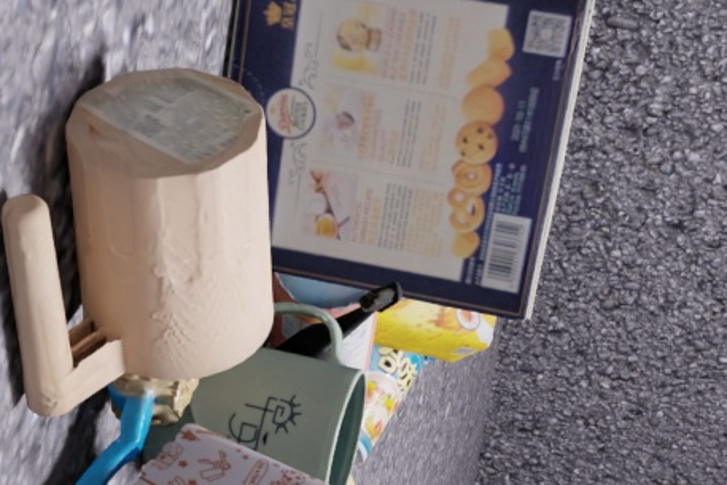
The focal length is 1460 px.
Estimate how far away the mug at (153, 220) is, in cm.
59.6
